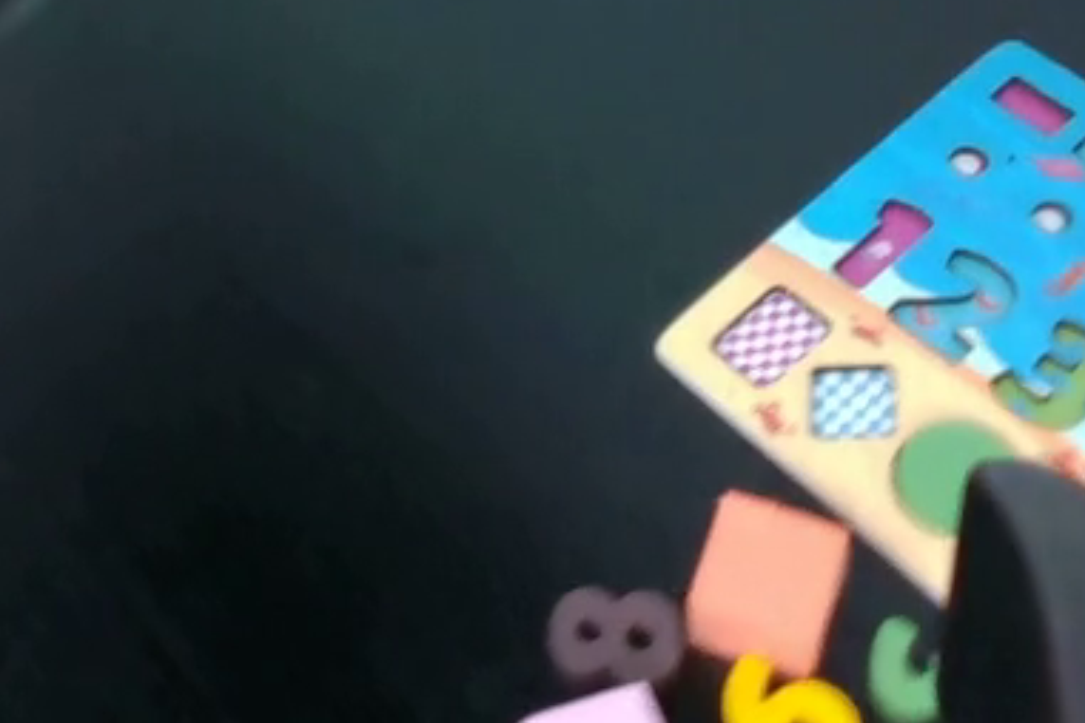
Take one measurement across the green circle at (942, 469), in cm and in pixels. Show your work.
Actual span ≈ 3.6 cm
Opposite edges: (908, 514), (976, 426)
Span in the image = √((976 - 908)² + (514 - 426)²) = 111 px
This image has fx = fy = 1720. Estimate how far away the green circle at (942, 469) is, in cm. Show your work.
Depth = focal length × actual span / span in the image = 1720 × 3.6 / 111 = 55.8 cm
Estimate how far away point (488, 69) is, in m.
0.639
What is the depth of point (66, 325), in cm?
59.8
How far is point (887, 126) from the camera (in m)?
0.594
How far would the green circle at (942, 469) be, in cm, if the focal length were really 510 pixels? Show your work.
Depth = focal length × actual span / span in the image = 510 × 3.6 / 111 = 16.5 cm
